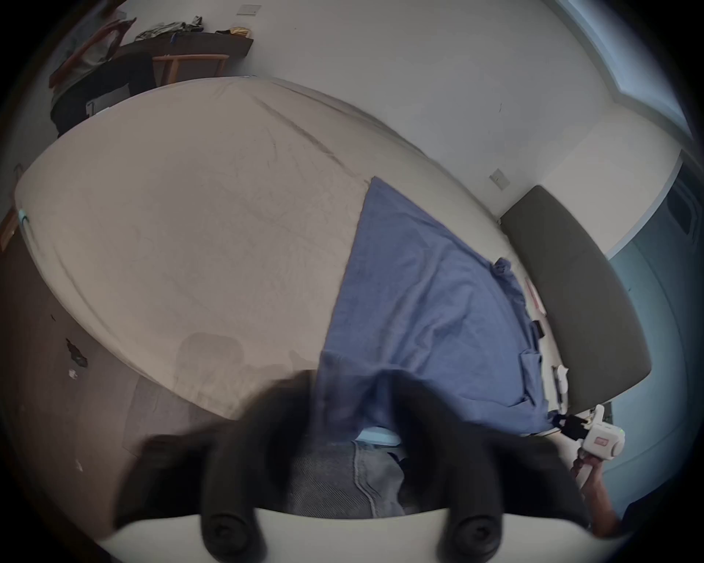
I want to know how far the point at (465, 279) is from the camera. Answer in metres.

Estimated at 0.376 metres.

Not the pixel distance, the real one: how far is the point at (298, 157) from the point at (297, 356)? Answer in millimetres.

It comes to 343 millimetres.

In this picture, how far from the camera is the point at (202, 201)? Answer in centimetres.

Depth: 18.4 centimetres.

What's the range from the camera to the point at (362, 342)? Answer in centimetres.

The camera is 19.2 centimetres from the point at (362, 342).

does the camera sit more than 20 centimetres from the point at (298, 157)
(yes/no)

Yes

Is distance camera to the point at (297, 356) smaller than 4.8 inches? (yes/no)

No

